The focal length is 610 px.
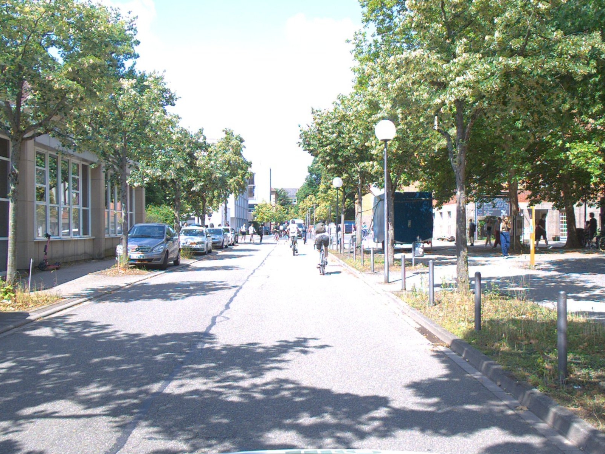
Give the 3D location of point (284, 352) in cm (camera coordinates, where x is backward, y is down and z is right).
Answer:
(-750, 147, -23)

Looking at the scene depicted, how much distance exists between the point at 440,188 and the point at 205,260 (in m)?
13.1

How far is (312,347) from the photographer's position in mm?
7835

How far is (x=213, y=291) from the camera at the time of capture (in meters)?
14.4

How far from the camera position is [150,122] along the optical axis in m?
19.8

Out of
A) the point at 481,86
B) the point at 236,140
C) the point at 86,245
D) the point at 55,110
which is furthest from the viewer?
the point at 236,140

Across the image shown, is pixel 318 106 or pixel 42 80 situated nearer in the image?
pixel 42 80

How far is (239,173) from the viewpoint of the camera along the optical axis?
51.7m

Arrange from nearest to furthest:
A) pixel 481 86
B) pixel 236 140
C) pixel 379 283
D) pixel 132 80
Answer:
1. pixel 481 86
2. pixel 379 283
3. pixel 132 80
4. pixel 236 140

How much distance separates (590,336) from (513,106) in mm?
5530

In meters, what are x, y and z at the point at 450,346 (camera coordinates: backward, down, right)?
(-7.92, 1.47, 1.91)

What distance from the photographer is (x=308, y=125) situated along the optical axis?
30983mm

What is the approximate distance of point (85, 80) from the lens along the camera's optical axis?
482 inches

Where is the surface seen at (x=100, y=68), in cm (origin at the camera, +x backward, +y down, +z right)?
(-1220, -303, -404)

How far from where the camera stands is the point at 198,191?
36614 mm

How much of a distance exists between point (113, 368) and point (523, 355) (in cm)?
456

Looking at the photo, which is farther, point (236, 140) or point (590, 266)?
point (236, 140)

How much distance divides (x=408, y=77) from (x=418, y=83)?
0.81m

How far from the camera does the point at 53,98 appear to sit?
12161 millimetres

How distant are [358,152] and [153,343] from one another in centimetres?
2036

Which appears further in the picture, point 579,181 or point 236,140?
point 236,140

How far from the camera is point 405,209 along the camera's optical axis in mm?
32213

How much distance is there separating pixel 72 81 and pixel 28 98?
226 centimetres
